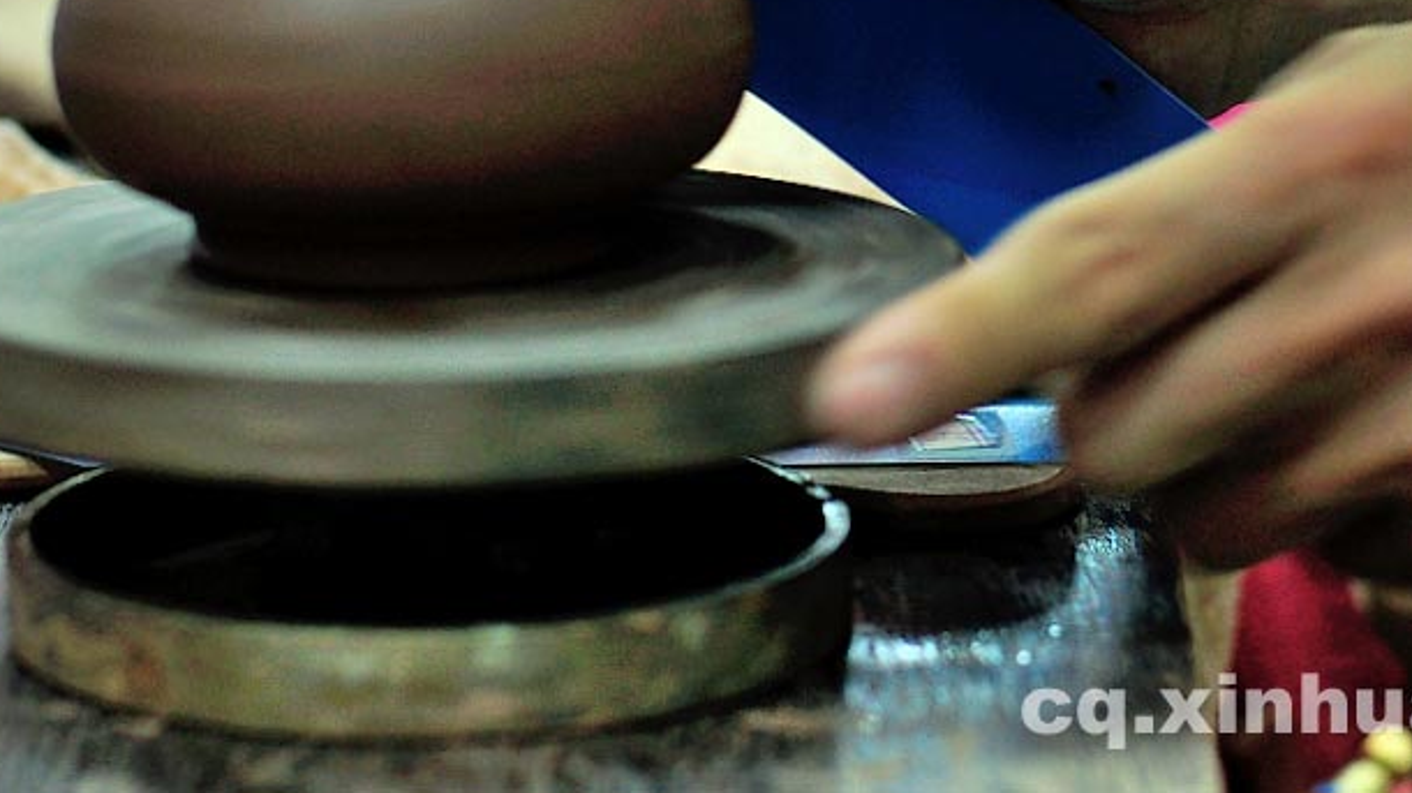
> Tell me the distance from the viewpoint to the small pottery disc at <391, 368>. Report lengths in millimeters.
~641 mm
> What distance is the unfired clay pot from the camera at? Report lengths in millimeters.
~666 mm
